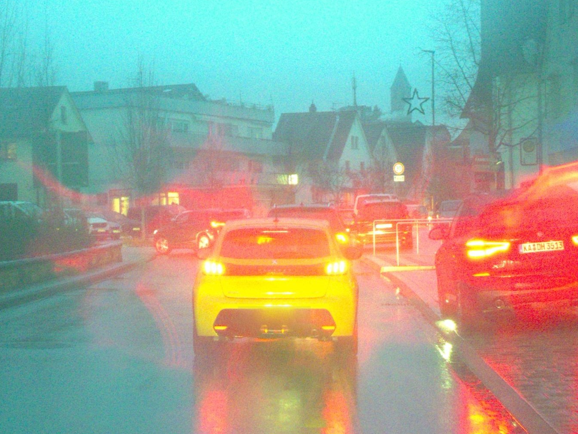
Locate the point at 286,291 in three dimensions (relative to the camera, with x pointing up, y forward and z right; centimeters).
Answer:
(-72, 1458, -3)

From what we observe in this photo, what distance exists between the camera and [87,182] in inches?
1855

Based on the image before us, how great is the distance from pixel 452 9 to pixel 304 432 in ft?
31.2

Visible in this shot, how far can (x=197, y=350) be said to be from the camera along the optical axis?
14482 millimetres

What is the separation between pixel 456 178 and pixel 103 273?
150 ft

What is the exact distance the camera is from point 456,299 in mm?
20794

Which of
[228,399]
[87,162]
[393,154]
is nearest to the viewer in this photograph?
[228,399]

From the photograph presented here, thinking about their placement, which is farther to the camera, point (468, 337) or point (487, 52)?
point (487, 52)

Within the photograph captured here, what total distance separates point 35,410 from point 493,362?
17.7 feet

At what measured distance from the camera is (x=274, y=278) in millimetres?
14527

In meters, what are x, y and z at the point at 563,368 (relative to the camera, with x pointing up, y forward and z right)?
(-1.41, 13.82, 2.56)

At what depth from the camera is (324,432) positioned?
14.6 metres

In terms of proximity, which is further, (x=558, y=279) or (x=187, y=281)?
(x=558, y=279)

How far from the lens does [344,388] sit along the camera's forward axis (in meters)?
14.6

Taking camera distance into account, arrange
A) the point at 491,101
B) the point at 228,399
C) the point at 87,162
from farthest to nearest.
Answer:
the point at 87,162 > the point at 491,101 > the point at 228,399

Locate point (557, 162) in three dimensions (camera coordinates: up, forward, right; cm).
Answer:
(173, 4736, 860)

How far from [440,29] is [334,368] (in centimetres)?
906

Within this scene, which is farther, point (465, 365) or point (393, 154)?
point (393, 154)

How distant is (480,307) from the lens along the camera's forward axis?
57.2ft

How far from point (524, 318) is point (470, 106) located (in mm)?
4835

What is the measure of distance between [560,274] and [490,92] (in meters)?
6.09

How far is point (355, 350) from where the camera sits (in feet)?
47.9

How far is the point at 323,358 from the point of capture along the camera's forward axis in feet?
47.5
